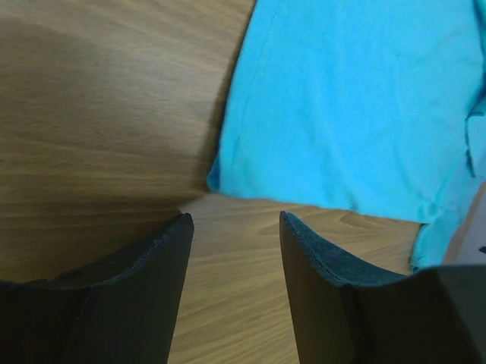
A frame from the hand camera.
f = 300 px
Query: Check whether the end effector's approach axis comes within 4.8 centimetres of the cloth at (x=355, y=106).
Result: No
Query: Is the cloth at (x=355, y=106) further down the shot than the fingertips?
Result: No.
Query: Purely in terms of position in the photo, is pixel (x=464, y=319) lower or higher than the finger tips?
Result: Pixel (x=464, y=319) is lower in the photo.
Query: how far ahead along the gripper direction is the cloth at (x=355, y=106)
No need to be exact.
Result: Roughly 0.10 metres ahead of the tips.
